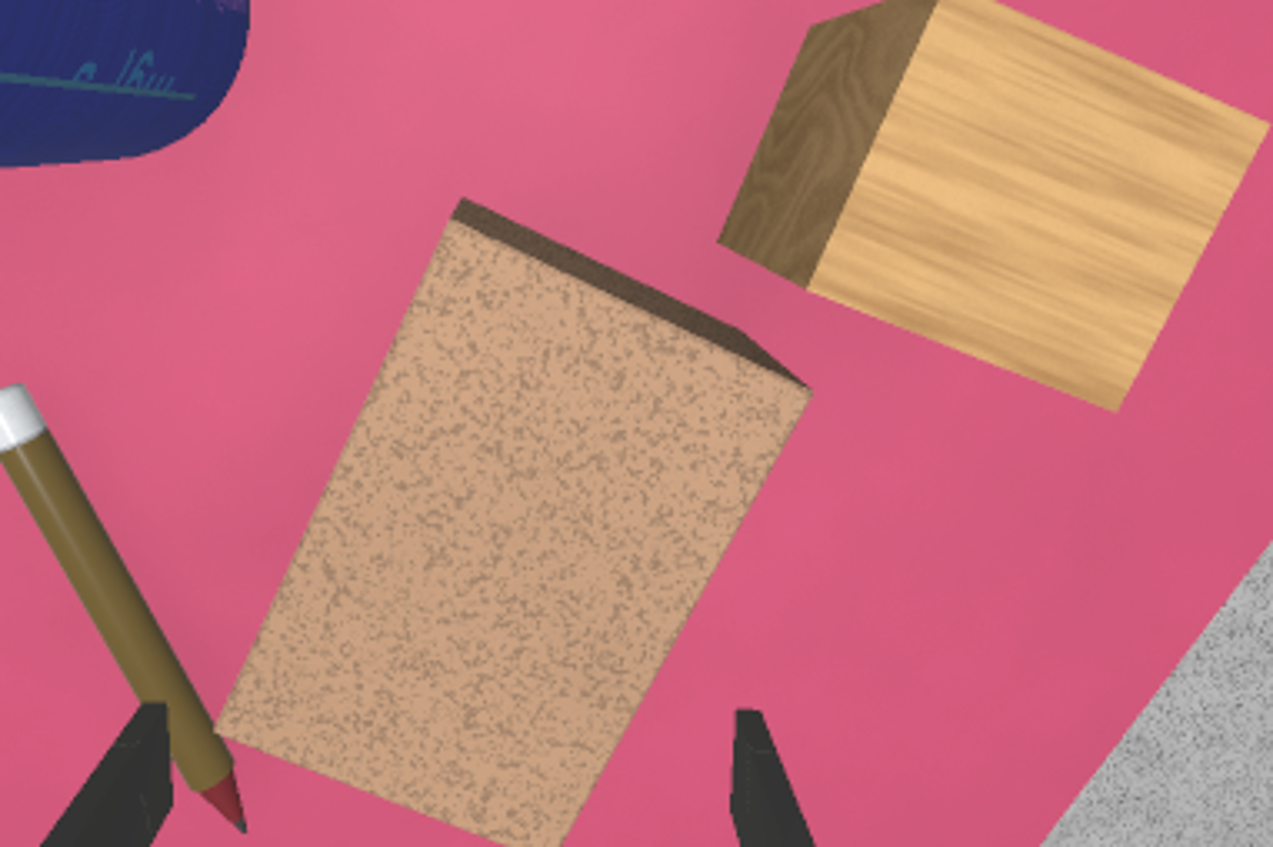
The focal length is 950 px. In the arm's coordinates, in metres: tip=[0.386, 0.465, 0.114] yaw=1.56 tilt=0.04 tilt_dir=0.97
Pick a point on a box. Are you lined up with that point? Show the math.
Box: at (511, 535)
Going straight down, the gripper lands at: (466, 578)
Offset right in the image: about 0.009 m
Offset up in the image: about 0.008 m
Image right, in the arm's axes = (cos(yaw), sin(yaw)) = (cos(1.56), sin(1.56)) = (0.011, 1.000)
Image up, in the arm's axes = (-sin(yaw), cos(yaw)) = (-1.000, 0.011)
Move = offset right * image right + offset up * image up = 0.009 * (0.011, 1.000) + 0.008 * (-1.000, 0.011) = (-0.008, 0.009) m
New position = tip + move = (0.386, 0.465) + (-0.008, 0.009) = (0.378, 0.474) m
Length of the move = sqrt((-0.008)^2 + 0.009^2) = 0.012 m
Lined up (within 0.02 m)? 0.012 < 0.02, so yes
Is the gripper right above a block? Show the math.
Block: at (991, 185)
Going straight down, the gripper lands at: (466, 578)
Offset right in the image: about 0.085 m
Offset up in the image: about 0.074 m
Image right, in the arm's axes = (cos(yaw), sin(yaw)) = (cos(1.56), sin(1.56)) = (0.011, 1.000)
Image up, in the arm's axes = (-sin(yaw), cos(yaw)) = (-1.000, 0.011)
Move = offset right * image right + offset up * image up = 0.085 * (0.011, 1.000) + 0.074 * (-1.000, 0.011) = (-0.073, 0.086) m
New position = tip + move = (0.386, 0.465) + (-0.073, 0.086) = (0.313, 0.551) m
Length of the move = sqrt((-0.073)^2 + 0.086^2) = 0.113 m
Lined up (within 0.02 m)? 0.113 >= 0.02, so no
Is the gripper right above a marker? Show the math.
Marker: at (108, 591)
Going straight down, the gripper lands at: (466, 578)
Offset right in the image: about -0.085 m
Offset up in the image: about -0.026 m
Image right, in the arm's axes = (cos(yaw), sin(yaw)) = (cos(1.56), sin(1.56)) = (0.011, 1.000)
Image up, in the arm's axes = (-sin(yaw), cos(yaw)) = (-1.000, 0.011)
Move = offset right * image right + offset up * image up = -0.085 * (0.011, 1.000) + (-0.026) * (-1.000, 0.011) = (0.025, -0.085) m
New position = tip + move = (0.386, 0.465) + (0.025, -0.085) = (0.411, 0.380) m
Length of the move = sqrt(0.025^2 + (-0.085)^2) = 0.089 m
Lined up (within 0.02 m)? 0.089 >= 0.02, so no
